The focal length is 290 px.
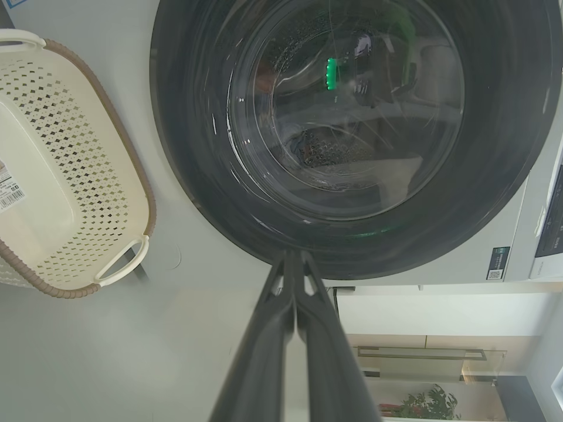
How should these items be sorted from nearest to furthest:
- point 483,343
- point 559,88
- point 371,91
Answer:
1. point 559,88
2. point 371,91
3. point 483,343

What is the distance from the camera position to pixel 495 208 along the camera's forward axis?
0.33 meters

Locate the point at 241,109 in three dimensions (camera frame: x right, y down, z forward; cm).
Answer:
(-5.2, -13.4, 38.5)

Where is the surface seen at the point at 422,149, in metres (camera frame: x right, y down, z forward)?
(0.180, -0.077, 0.364)

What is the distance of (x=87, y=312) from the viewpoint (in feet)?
1.56

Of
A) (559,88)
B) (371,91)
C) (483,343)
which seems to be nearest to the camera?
(559,88)

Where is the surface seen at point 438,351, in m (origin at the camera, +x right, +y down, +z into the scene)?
(1.832, 1.648, 3.337)

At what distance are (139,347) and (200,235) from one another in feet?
0.94

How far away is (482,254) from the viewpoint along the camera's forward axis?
39.4 cm

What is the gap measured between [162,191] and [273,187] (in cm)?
17.7

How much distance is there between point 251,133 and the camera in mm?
403

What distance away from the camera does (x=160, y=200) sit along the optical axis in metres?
0.47

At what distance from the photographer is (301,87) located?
37.6 cm

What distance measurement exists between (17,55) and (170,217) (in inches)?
10.78

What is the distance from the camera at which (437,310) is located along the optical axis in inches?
120.58

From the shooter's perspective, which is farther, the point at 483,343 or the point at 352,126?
the point at 483,343

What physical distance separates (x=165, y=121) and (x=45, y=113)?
0.603ft

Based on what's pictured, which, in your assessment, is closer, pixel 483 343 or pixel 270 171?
pixel 270 171

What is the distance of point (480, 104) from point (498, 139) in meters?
0.04

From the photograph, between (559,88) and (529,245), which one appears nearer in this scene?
(559,88)

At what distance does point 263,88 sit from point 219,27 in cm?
8.6

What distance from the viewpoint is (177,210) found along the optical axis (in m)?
0.47

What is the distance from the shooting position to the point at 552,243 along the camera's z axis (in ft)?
1.20
